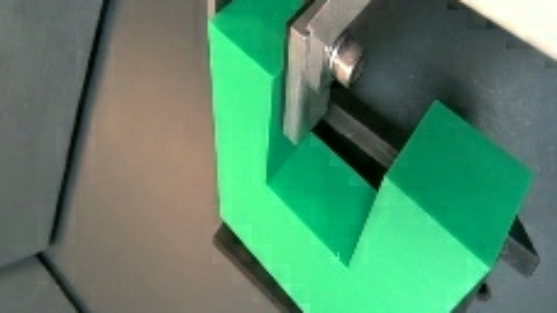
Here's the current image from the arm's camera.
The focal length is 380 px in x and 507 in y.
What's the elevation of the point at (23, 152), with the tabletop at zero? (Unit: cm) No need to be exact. approximately 3 cm
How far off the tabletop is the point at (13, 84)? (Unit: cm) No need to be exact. approximately 4 cm
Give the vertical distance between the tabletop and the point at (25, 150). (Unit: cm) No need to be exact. approximately 3 cm
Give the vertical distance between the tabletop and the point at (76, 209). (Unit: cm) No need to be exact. approximately 0 cm
